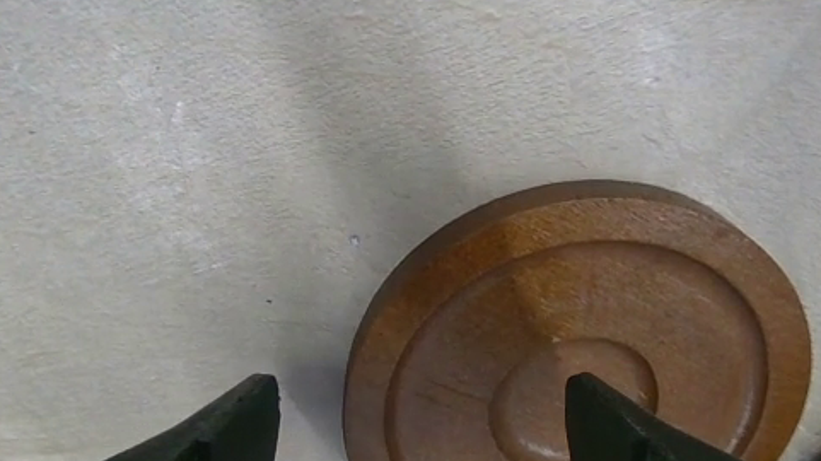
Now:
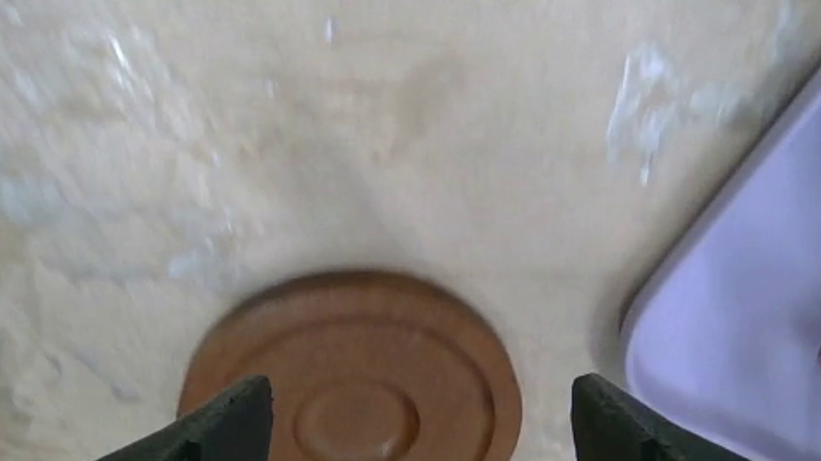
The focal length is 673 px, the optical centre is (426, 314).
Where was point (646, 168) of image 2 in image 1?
out of view
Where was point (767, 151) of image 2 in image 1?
out of view
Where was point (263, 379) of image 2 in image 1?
on the gripper
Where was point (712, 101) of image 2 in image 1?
out of view
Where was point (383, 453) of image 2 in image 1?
out of view
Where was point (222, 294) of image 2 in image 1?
out of view
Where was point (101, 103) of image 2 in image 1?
out of view
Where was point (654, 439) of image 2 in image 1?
on the gripper
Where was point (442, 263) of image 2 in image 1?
out of view
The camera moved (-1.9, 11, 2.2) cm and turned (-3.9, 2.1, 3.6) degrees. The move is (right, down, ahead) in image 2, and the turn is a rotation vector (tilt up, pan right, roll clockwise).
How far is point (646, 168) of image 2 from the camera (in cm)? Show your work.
Match in image 1: out of view, so can't triangulate
Depth ≈ 18.9 cm
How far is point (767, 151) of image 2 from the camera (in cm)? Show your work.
Match in image 1: out of view, so can't triangulate
Depth ≈ 18.2 cm
